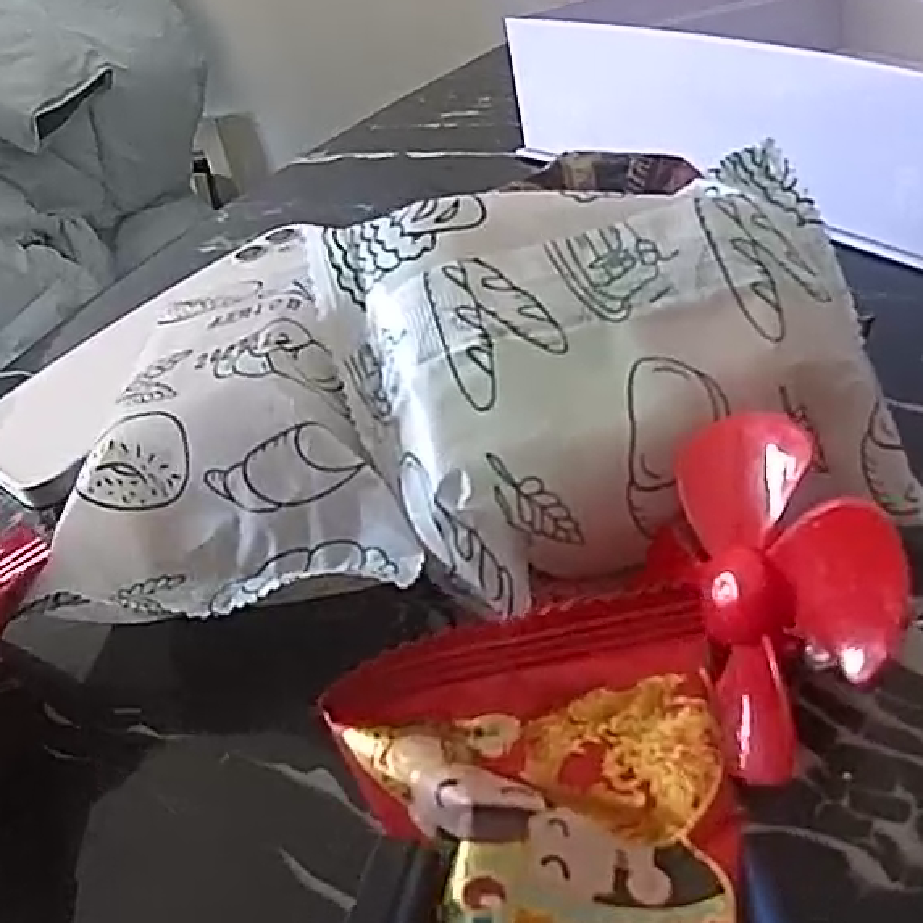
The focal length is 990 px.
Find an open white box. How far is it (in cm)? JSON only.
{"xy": [881, 118], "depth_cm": 24.1}
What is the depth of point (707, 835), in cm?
11.5
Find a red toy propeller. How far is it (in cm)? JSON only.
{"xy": [785, 602], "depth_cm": 13.7}
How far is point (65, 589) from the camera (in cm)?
16.6
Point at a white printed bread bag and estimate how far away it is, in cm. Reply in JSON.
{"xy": [494, 392], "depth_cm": 15.4}
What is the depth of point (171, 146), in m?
0.847
